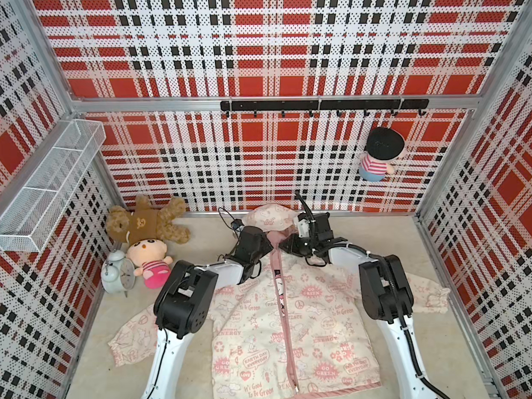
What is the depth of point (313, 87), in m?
0.900
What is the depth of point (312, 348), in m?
0.895
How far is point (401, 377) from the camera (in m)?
0.680
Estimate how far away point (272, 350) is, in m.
0.884
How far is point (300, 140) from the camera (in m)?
1.046
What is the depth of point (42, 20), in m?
0.767
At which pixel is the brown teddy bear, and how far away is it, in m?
(123, 225), 1.075 m
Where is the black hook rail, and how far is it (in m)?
(422, 105), 0.903 m
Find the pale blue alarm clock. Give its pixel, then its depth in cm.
(117, 273), 93.0 cm
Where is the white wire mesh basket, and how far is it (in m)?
(27, 224), 0.695 m
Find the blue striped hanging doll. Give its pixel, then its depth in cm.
(384, 144), 94.0 cm
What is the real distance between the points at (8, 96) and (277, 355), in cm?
91.1
